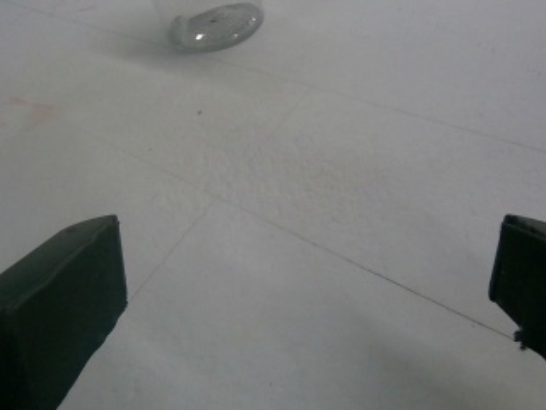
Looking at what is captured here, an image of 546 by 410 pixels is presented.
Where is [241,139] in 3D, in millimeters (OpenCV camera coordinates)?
(-17, -36, 204)

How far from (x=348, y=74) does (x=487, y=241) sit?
4.95 inches

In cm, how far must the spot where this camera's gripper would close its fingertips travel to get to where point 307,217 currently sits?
5.6

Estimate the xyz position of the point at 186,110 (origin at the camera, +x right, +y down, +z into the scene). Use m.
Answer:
(-0.052, -0.058, 0.226)

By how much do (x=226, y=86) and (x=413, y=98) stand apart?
0.369ft

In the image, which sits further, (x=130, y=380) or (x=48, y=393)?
(x=130, y=380)

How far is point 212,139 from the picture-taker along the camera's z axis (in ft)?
0.681

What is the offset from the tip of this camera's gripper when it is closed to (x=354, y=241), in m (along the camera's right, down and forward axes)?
(0.026, 0.009, 0.045)

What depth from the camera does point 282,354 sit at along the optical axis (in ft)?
0.444

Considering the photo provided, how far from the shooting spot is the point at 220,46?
26.1 centimetres

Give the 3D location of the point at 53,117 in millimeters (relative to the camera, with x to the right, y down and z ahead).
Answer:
(-144, -58, 242)

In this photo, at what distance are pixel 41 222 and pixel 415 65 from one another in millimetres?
225

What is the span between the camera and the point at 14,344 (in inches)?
2.17

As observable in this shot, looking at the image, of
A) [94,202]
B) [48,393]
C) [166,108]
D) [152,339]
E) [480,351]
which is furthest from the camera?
[166,108]

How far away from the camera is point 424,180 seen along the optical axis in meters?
0.170

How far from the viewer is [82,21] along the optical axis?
0.318 metres

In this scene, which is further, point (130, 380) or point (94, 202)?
point (94, 202)

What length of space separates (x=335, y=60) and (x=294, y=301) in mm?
158

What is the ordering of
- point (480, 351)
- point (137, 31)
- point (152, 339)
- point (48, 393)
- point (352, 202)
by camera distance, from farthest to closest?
point (137, 31)
point (352, 202)
point (152, 339)
point (480, 351)
point (48, 393)

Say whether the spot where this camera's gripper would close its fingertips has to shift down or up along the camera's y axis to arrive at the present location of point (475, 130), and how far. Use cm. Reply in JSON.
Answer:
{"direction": "up", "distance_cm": 4.3}

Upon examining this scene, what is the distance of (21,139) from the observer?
0.234 m

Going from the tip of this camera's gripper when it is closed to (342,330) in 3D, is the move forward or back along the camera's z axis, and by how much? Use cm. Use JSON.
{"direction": "forward", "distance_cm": 2.5}

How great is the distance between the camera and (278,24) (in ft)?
0.877

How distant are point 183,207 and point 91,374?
0.263 ft

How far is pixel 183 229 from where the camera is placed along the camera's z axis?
0.572ft

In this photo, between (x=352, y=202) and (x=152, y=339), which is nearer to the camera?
(x=152, y=339)

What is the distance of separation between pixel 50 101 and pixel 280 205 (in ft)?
0.622
